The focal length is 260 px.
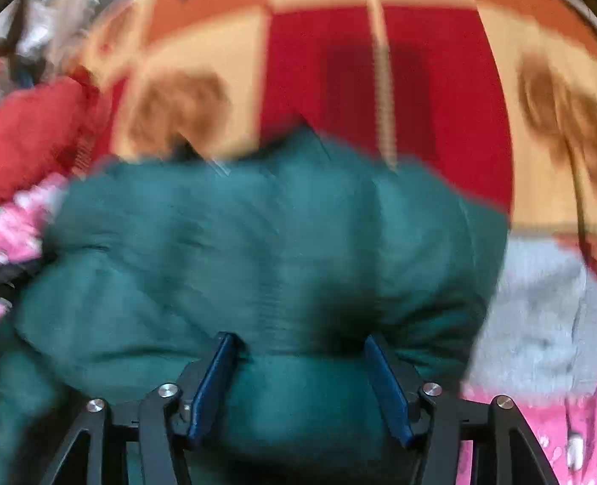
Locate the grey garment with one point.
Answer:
(535, 323)

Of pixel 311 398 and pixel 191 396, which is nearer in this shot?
pixel 191 396

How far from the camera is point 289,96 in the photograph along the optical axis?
0.867ft

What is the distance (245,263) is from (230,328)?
3.4cm

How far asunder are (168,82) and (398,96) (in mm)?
319

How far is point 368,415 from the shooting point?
3.73 inches

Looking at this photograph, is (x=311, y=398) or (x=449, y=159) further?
(x=449, y=159)

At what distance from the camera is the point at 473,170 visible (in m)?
0.217

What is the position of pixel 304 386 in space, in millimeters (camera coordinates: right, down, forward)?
(3, 64, 104)

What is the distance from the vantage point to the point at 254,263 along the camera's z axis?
0.133m

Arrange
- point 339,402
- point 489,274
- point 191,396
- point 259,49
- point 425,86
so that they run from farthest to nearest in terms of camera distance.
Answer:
point 259,49 → point 425,86 → point 489,274 → point 339,402 → point 191,396

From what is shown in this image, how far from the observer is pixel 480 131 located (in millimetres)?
207

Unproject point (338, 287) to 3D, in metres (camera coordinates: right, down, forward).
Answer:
(0.019, 0.021, 0.124)

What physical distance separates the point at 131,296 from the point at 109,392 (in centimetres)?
5.8

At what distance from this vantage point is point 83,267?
0.465ft

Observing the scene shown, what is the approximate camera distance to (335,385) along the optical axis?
0.105 meters

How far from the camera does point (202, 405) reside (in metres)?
0.068
